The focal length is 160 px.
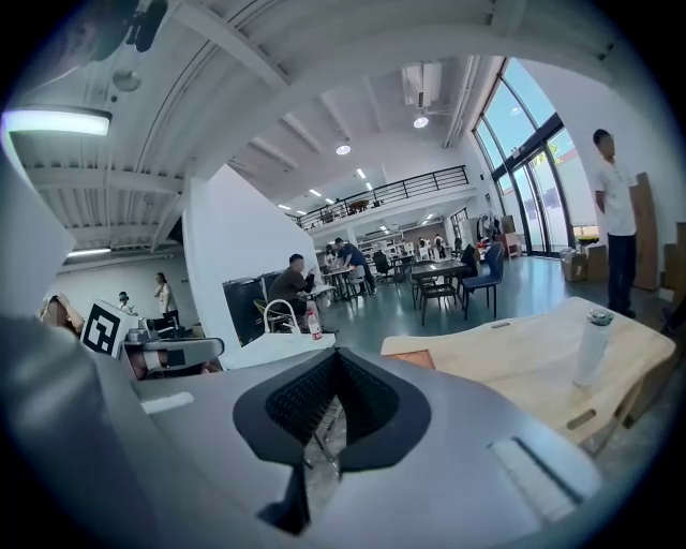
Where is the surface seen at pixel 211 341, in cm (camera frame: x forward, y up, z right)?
(16.8, -9.2, -16.9)

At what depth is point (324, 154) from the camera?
6135 mm

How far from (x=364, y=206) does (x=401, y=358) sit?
6.67 metres

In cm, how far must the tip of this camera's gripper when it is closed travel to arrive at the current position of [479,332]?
97.1

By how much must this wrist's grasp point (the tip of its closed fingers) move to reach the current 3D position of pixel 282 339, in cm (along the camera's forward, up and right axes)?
(102.4, -46.2, -43.9)

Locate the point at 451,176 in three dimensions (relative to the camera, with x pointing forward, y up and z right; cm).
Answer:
(488.8, 353.9, 411.5)

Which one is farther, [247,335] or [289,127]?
[289,127]

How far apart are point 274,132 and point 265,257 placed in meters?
5.07

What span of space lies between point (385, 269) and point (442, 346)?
4.56m

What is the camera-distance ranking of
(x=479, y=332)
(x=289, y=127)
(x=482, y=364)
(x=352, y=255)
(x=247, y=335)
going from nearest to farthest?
(x=482, y=364), (x=479, y=332), (x=247, y=335), (x=352, y=255), (x=289, y=127)

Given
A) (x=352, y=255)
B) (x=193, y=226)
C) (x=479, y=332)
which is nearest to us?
(x=479, y=332)

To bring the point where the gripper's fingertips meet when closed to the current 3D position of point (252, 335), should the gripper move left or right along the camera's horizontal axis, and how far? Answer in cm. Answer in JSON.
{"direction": "left", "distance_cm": 122.2}

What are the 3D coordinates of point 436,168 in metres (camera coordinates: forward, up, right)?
(5.072, 3.889, 3.618)

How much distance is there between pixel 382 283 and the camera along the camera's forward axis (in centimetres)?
477.3

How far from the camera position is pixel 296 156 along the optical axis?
6071 millimetres

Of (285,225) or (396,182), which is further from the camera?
(396,182)

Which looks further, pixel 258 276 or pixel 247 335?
pixel 258 276

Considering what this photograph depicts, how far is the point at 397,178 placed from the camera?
577.6cm

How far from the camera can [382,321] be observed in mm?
2243

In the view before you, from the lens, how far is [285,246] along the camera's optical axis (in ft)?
12.47

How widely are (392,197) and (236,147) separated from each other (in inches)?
227.30

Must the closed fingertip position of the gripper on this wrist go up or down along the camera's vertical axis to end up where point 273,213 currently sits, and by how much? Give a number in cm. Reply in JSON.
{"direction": "up", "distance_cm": 145.2}

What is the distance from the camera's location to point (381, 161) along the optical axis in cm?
572.2

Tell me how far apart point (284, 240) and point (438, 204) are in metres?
5.42

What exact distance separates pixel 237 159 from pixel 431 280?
301.73 inches

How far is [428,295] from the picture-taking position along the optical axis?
174.3cm

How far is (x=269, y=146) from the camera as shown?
16.528 ft
